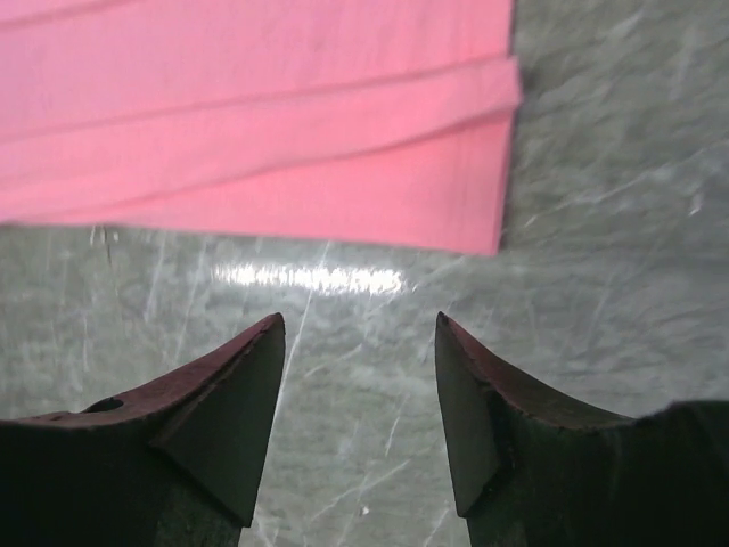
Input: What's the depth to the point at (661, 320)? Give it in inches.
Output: It's roughly 9 in from the lens.
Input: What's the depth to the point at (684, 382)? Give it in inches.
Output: It's roughly 9 in from the lens.
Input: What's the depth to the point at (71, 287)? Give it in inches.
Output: It's roughly 12 in from the lens.
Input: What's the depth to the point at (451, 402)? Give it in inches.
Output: It's roughly 4 in from the lens.
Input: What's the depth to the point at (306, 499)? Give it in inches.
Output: It's roughly 12 in from the lens.
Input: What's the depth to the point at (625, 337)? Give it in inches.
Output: It's roughly 9 in from the lens.
